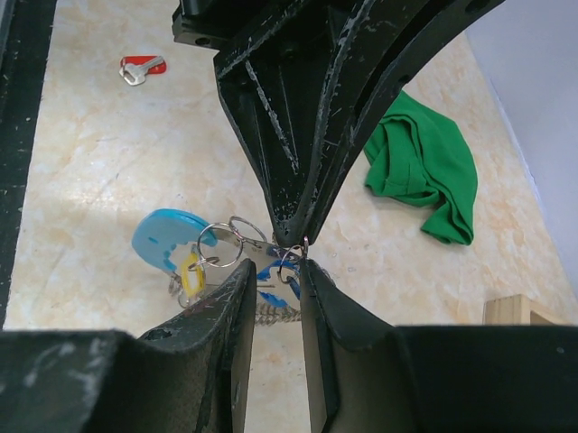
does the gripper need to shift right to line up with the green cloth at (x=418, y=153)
yes

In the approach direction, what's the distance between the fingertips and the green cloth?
about 26.5 centimeters

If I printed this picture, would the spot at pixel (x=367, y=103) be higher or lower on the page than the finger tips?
higher

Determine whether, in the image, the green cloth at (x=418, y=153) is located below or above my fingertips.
above

